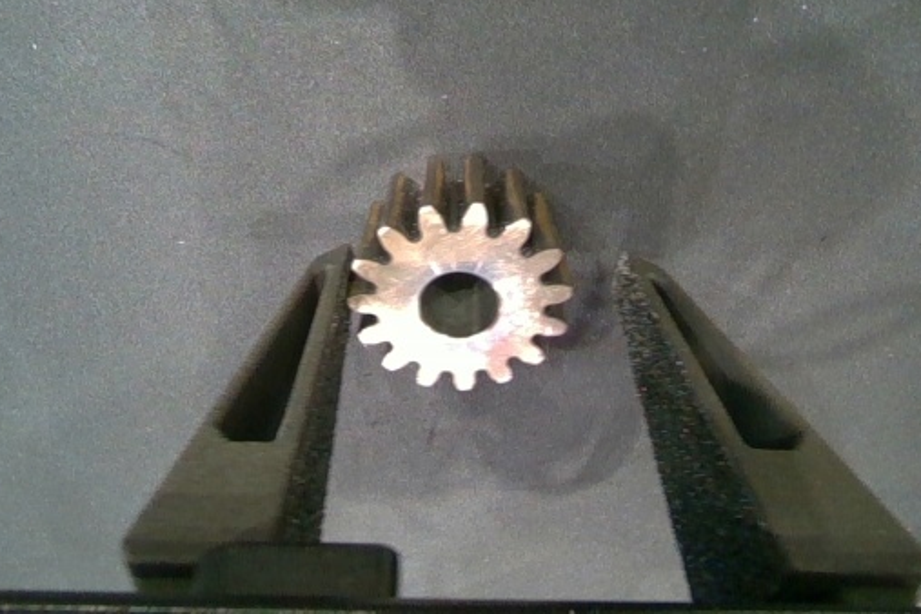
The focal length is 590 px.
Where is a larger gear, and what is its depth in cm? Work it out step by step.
Location: (465, 251)
Endpoints: (349, 304), (558, 249)
Size in pixels = √((558 − 349)² + (304 − 249)²) = 216 px
Physical size ≈ 4.1 cm
Depth = focal length × physical size / size in pixels = 590 × 4.1 / 216 = 11.2 cm
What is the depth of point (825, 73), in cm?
11.1
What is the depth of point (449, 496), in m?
0.18
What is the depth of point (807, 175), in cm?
12.2
